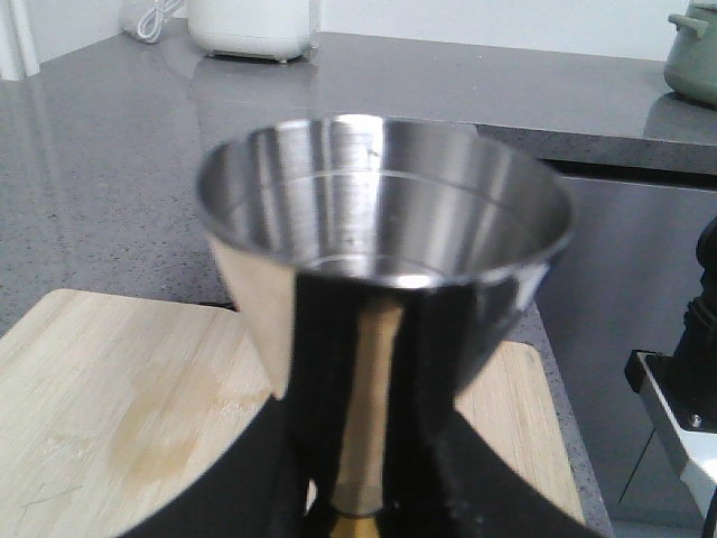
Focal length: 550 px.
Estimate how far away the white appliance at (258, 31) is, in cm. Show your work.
Real size ≈ 22.5 cm
Opposite edges: (188, 31), (318, 31)
Apparent size = 318 - 188 = 130 px
Distance from the camera = focal length × real size / apparent size = 550 × 22.5 / 130 = 95.2 cm
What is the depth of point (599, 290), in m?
0.841
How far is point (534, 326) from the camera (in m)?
0.356
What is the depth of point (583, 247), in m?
0.808
